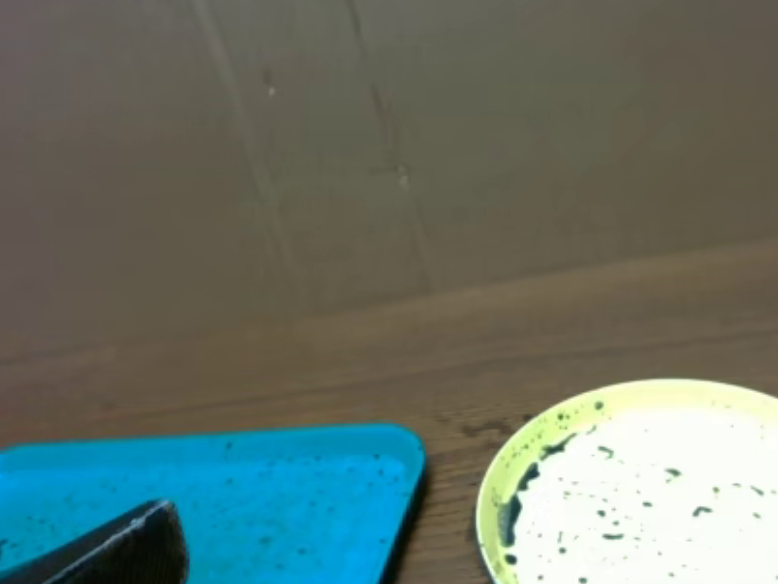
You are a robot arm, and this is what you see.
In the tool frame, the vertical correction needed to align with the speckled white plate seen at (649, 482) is 14.9 cm down.
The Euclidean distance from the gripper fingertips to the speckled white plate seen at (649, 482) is 25.5 cm.
